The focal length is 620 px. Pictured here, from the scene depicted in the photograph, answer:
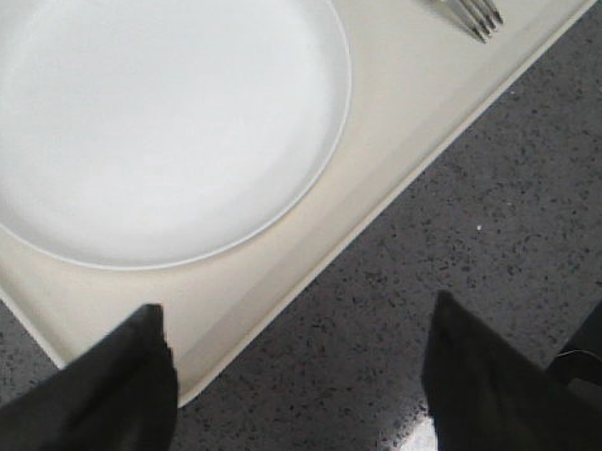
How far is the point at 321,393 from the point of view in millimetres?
258

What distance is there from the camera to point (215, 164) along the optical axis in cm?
28.9

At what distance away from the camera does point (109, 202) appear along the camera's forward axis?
0.284 metres

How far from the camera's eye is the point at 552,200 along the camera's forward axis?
282mm

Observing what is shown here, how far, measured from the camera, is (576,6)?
0.312 m

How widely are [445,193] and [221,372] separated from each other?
12.7 centimetres

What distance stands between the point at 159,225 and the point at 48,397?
0.667ft

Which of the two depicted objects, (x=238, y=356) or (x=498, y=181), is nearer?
(x=238, y=356)

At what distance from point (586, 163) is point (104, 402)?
0.263 meters

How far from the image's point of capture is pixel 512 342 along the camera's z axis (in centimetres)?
26.2

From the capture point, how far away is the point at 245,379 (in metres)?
0.261

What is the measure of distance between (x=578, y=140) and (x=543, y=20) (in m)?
0.066

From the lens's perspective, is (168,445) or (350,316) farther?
(350,316)

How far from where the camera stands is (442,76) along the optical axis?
0.302m

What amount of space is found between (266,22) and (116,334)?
0.246 metres

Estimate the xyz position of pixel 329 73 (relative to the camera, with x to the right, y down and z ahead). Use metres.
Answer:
(0.014, -0.073, 0.295)

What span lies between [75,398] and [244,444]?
0.185m

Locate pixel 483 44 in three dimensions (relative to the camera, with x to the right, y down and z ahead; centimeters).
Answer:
(9.1, -9.0, 30.7)

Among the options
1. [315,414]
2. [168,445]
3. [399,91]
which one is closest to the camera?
[168,445]

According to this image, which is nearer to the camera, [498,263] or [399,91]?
[498,263]

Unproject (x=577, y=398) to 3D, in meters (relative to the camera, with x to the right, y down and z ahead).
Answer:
(0.037, 0.023, 0.084)

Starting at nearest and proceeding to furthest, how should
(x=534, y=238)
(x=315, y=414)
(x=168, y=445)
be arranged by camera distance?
(x=168, y=445), (x=315, y=414), (x=534, y=238)

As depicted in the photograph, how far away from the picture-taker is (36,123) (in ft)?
0.976
